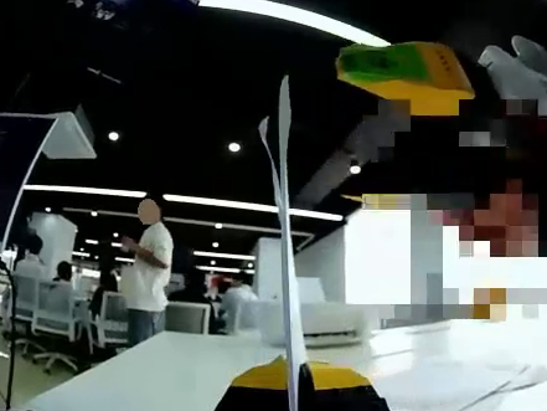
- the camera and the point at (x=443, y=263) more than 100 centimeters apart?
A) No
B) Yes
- B
